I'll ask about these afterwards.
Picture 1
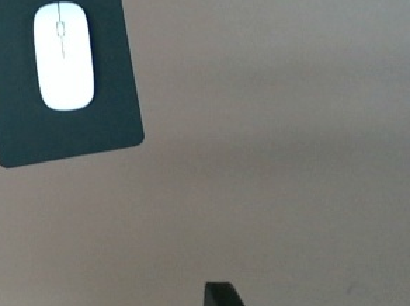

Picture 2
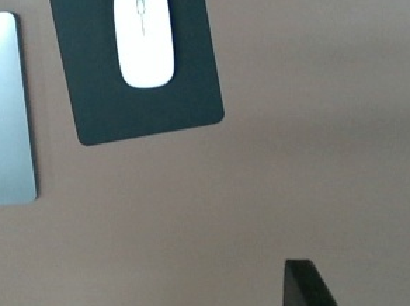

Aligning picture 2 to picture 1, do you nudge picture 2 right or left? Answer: left
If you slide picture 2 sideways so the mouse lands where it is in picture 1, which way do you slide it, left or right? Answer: left
